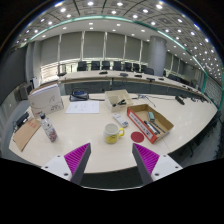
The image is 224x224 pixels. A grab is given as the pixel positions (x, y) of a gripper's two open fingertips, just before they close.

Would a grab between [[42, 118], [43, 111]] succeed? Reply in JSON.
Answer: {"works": false, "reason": "finger_hits_object"}

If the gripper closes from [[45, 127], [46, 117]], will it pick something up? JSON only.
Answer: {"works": false, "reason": "finger_hits_object"}

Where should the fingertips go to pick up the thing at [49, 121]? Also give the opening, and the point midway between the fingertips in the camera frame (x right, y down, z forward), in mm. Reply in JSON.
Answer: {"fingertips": [[39, 123], [49, 116]], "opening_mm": 73, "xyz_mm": [-352, 41, 344]}

